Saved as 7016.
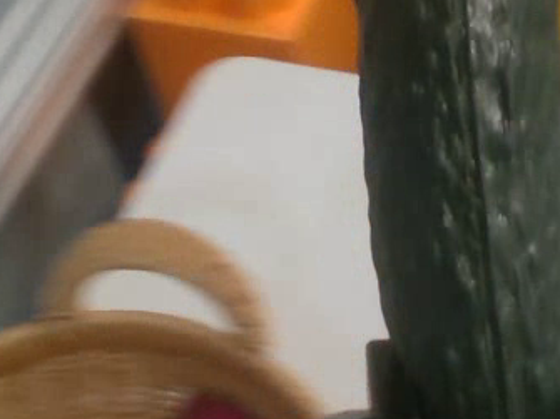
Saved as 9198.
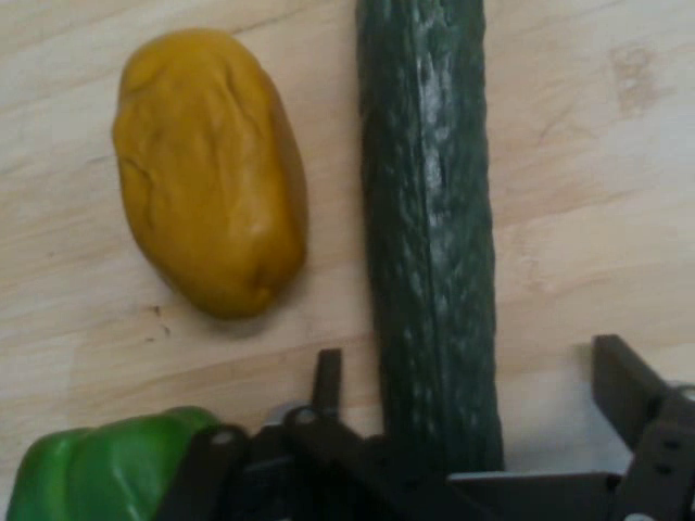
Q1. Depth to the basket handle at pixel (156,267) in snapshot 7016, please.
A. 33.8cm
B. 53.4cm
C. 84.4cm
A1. B

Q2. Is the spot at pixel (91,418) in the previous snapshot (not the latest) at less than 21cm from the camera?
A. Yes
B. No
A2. B

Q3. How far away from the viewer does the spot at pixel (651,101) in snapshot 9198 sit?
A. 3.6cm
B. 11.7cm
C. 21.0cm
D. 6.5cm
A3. C

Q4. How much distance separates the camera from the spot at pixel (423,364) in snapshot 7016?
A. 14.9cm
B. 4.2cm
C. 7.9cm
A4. A

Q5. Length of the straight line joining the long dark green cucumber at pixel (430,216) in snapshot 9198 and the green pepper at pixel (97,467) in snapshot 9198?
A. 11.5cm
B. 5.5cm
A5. A

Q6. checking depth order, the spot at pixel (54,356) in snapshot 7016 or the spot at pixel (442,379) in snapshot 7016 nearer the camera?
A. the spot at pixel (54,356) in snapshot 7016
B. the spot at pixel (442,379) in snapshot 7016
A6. B

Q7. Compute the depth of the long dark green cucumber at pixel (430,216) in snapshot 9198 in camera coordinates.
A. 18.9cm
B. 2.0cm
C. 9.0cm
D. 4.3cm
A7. A

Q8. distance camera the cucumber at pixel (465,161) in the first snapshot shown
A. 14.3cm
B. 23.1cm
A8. A

